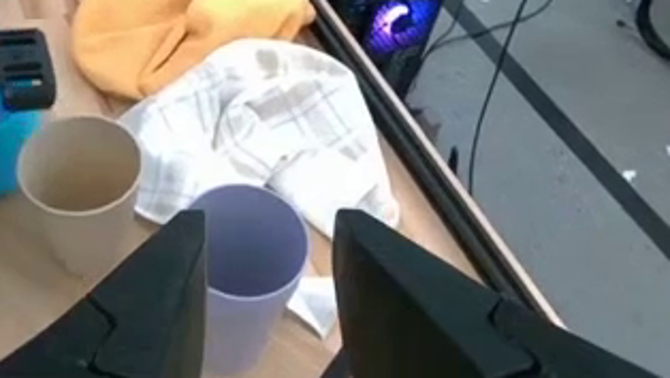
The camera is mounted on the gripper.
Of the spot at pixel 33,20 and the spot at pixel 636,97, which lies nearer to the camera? The spot at pixel 33,20.
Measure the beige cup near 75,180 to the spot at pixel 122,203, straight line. Approximately 71 millimetres.
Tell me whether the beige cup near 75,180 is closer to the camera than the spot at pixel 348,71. Yep.
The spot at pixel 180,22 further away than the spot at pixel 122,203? Yep.
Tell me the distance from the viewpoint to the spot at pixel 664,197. Approximately 1922 millimetres.
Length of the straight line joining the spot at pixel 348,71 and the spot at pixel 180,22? Approximately 177 millimetres.
